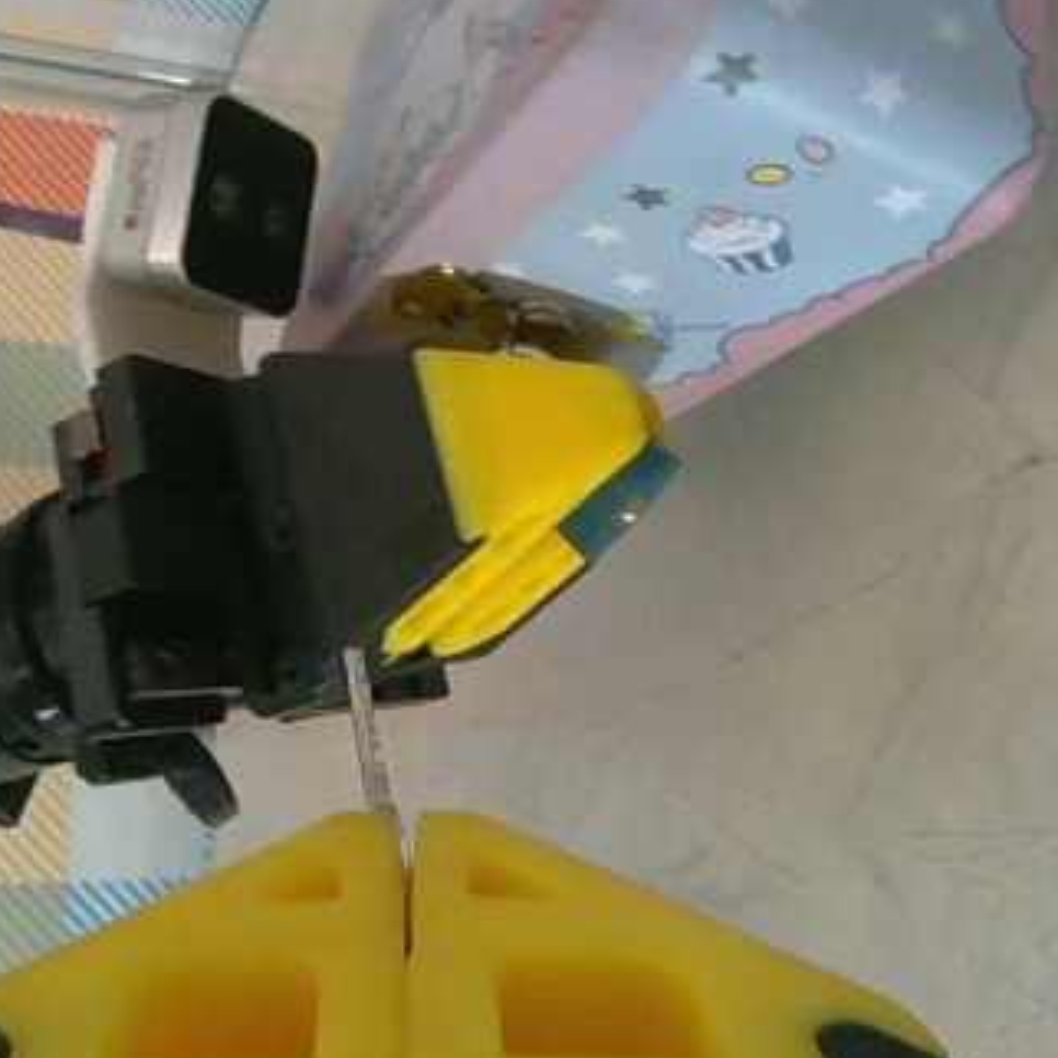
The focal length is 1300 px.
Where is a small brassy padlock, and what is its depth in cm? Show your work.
Location: (484, 303)
Edge pixels: (370, 303), (661, 337)
Apparent size = √((661 - 370)² + (337 - 303)²) = 293 px
True size ≈ 5.5 cm
Distance from the camera = focal length × true size / apparent size = 1300 × 5.5 / 293 = 24.4 cm
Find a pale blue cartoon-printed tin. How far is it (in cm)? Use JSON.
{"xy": [793, 1], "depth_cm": 18.1}
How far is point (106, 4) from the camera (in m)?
0.890
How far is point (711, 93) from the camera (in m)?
0.184
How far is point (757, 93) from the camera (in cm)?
18.3
